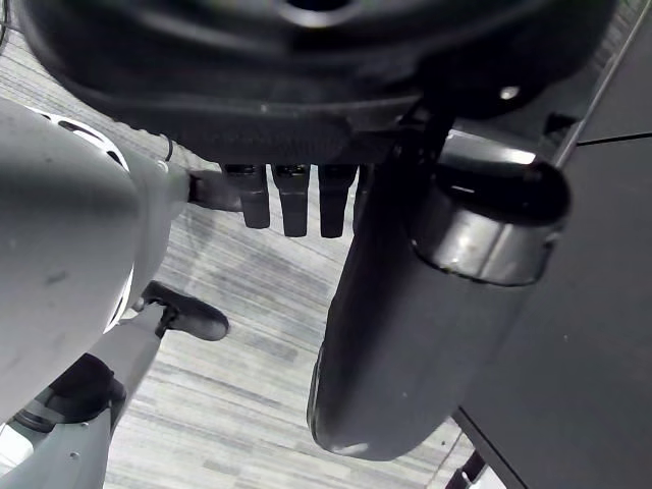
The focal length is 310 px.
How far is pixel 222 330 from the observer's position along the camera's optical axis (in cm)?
63.5

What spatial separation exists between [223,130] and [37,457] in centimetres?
37.6

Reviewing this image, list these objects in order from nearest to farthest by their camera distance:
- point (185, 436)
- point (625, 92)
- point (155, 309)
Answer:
1. point (625, 92)
2. point (155, 309)
3. point (185, 436)

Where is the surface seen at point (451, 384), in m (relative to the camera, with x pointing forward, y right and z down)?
(0.069, 0.025, 0.029)

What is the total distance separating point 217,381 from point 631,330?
2.285 feet

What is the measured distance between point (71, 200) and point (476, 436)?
1.380 ft

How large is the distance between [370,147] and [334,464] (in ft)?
2.956

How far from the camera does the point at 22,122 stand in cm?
12.2

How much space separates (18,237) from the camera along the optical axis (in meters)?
0.097

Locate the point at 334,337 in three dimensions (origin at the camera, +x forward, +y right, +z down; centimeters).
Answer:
(7.7, -0.1, 2.0)

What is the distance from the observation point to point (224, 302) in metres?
0.633

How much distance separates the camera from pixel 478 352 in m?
0.064

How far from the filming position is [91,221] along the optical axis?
0.142 metres

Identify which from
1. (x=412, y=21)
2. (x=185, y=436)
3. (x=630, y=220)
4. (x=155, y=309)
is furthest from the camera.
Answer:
(x=185, y=436)

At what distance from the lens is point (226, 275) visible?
61.9cm

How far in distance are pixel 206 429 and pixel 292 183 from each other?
2.522 ft

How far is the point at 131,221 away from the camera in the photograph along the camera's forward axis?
0.678 feet

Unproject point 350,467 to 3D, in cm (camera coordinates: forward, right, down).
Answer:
(79.3, 2.8, 54.0)

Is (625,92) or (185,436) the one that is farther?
(185,436)

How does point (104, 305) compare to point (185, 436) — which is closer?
point (104, 305)

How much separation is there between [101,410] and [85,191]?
30.3 centimetres

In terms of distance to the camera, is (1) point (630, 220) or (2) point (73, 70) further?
(1) point (630, 220)

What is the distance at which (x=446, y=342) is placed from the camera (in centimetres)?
6.2
